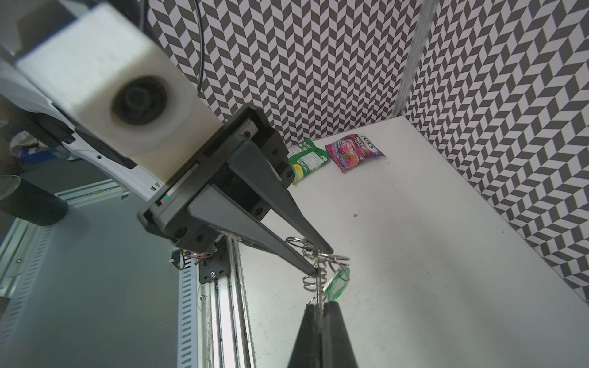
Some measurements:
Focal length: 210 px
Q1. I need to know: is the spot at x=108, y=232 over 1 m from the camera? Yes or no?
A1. No.

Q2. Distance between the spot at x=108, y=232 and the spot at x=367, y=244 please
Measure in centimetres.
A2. About 70.3 cm.

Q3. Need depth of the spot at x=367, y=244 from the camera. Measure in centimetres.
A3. About 52.1 cm.

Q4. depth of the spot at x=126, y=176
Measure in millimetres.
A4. About 380 mm.

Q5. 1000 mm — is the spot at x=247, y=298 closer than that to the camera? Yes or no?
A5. Yes.

